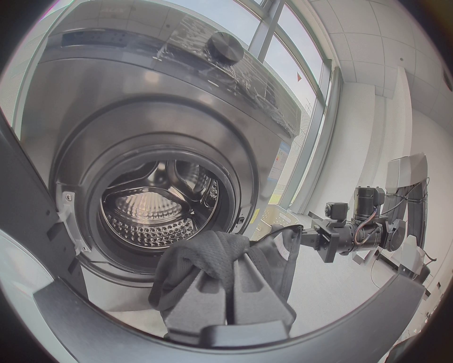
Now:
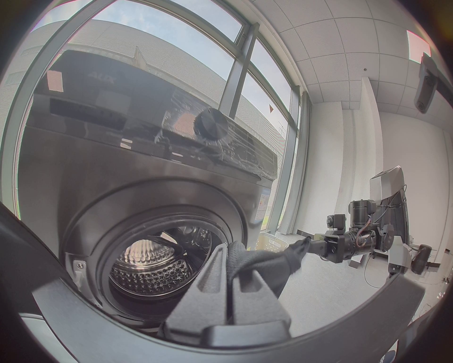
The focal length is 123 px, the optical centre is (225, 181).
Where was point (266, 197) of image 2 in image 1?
[284, 155]
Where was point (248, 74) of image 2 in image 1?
[274, 37]
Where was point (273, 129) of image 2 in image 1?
[298, 100]
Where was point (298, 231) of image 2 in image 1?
[309, 213]
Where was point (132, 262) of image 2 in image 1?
[134, 215]
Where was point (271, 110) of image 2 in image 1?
[299, 79]
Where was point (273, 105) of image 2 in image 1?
[301, 74]
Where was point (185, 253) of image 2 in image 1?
[192, 212]
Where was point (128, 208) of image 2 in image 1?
[121, 128]
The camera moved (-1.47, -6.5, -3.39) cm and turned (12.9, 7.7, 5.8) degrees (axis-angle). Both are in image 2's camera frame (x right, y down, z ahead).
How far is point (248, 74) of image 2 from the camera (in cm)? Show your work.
Same point in image 1: (274, 37)
Lens distortion: too large to triangulate
Estimated depth ≈ 109.2 cm
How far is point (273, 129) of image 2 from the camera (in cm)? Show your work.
Same point in image 1: (298, 100)
Lens distortion: too large to triangulate
Estimated depth ≈ 156.4 cm
